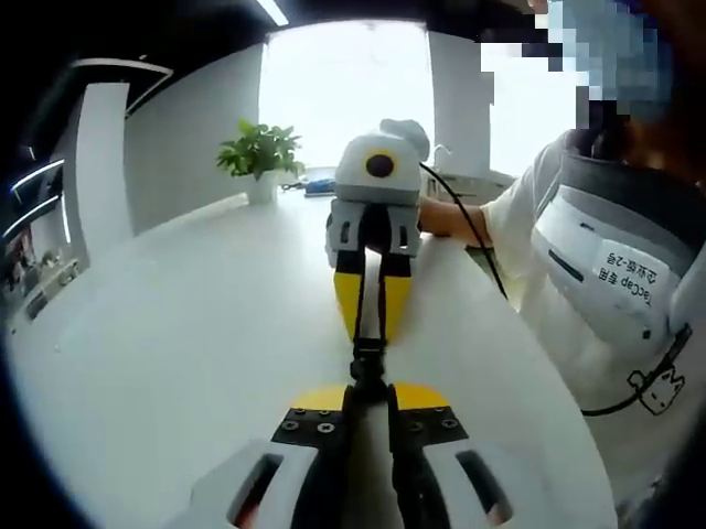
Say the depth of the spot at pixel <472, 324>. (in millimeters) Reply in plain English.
The range from the camera to the spot at pixel <472, 324> is 182 mm.
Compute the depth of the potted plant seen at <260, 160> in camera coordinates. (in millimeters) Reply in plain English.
The range from the camera to the potted plant seen at <260, 160> is 782 mm.
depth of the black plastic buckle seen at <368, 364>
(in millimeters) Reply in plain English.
The camera is separated from the black plastic buckle seen at <368, 364> by 138 mm.
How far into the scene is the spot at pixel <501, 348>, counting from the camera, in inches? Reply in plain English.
Looking through the camera, the spot at pixel <501, 348> is about 6.0 in away.
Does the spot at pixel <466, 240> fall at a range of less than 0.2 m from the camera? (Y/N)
N
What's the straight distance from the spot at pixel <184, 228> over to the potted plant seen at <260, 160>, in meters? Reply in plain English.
Going straight from the spot at pixel <184, 228> to the potted plant seen at <260, 160> covers 0.398 m.
